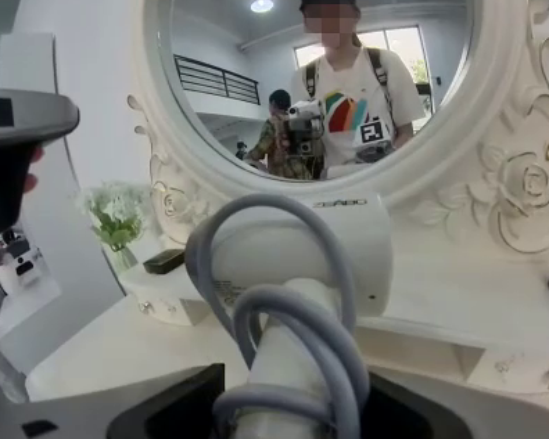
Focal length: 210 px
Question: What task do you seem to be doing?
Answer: Picking up or placing a hair dryer

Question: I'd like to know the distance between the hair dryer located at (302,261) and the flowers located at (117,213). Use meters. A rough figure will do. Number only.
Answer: 0.41

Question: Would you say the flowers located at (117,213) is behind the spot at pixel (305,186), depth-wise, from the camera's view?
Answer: Yep.

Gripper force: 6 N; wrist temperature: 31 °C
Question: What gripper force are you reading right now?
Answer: 6 N

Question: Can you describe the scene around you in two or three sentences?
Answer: A white hair dryer with a grey cord wrapped around it is right in front of me, at an ornate white dressing table with carved flower decorations. The mirror shows a person in a white T-shirt with a colorful print, with someone else behind them in a bright room with a railing. To the left, there is a vase of white flowers and a small dark object on the table.

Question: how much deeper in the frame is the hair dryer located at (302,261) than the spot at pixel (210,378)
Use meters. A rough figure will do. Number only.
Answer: 0.03

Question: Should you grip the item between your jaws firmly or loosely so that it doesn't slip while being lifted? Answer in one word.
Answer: Firmly

